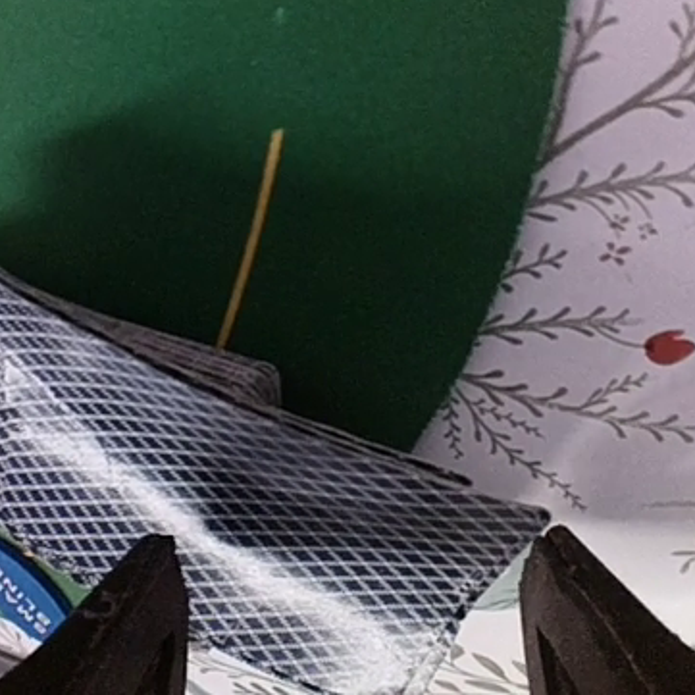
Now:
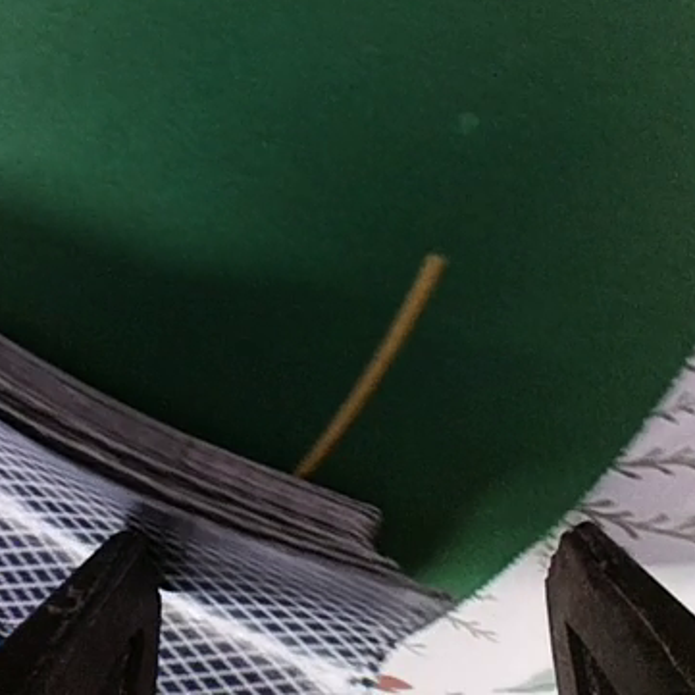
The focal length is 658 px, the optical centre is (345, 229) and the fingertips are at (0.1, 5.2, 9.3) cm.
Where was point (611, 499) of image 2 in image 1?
[500, 369]
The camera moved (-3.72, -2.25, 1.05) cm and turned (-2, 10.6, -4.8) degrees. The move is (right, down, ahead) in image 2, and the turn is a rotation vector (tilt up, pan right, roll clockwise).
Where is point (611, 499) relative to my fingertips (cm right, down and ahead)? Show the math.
Same point in image 1: (500, 369)
Lens distortion: too large to triangulate
Estimated depth ≈ 8.9 cm
Right of the camera ≈ 4.1 cm
Down from the camera ≈ 4.1 cm
From the fingertips = (right, down, depth) - fingertips = (4.1, 4.1, 8.9) - (0.1, 5.2, 9.3) = (4.0, -1.1, -0.4) cm
Would closing now pinch that exact spot? maybe
